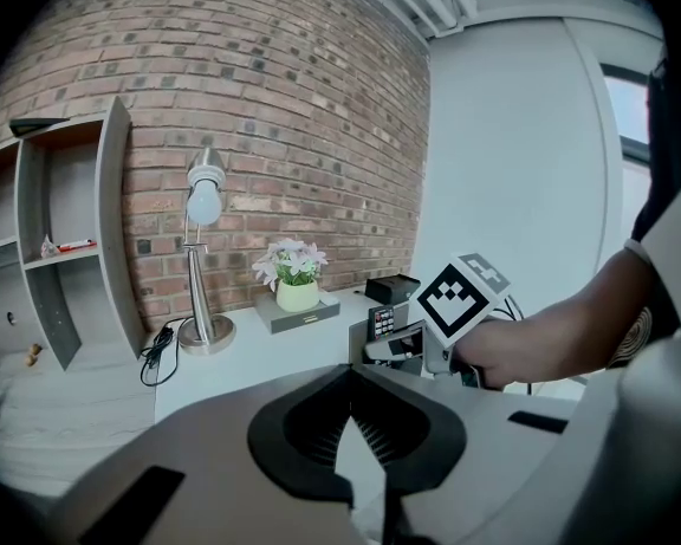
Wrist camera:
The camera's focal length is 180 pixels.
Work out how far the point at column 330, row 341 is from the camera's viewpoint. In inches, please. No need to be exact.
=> 18 in.
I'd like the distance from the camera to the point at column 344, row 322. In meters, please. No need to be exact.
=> 0.56 m.
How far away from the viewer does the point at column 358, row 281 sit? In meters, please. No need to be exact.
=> 0.91 m.
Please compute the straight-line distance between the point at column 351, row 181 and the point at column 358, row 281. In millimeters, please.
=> 478 mm.
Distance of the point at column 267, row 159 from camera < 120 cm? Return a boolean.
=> True
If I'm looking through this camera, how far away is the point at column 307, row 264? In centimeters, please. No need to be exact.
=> 45 cm.
